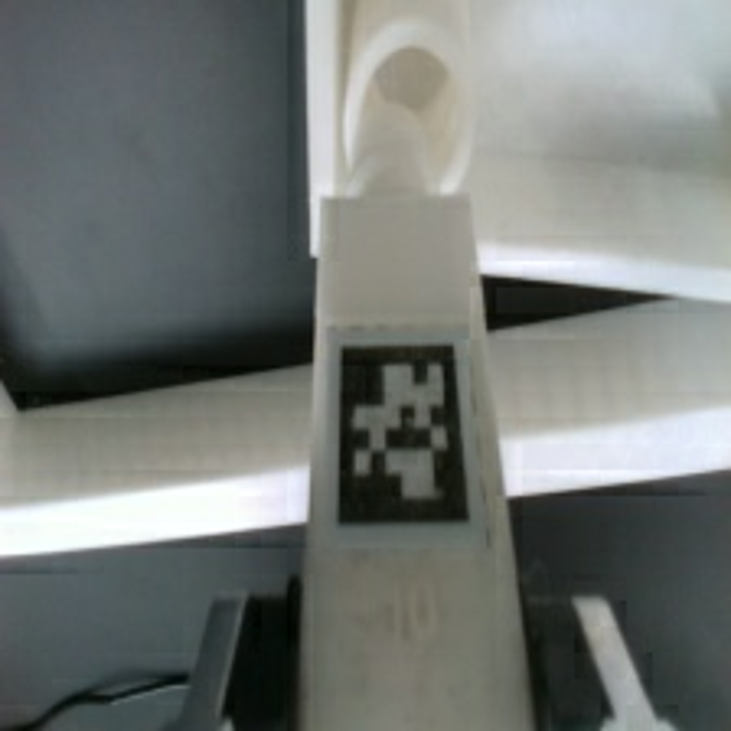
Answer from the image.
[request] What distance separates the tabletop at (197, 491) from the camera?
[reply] About 19.8cm
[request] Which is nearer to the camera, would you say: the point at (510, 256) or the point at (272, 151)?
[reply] The point at (510, 256)
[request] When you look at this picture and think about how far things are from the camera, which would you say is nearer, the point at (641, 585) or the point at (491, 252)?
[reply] The point at (491, 252)
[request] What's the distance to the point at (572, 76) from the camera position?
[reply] About 15.2cm
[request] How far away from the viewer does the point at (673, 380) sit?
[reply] About 17.6cm
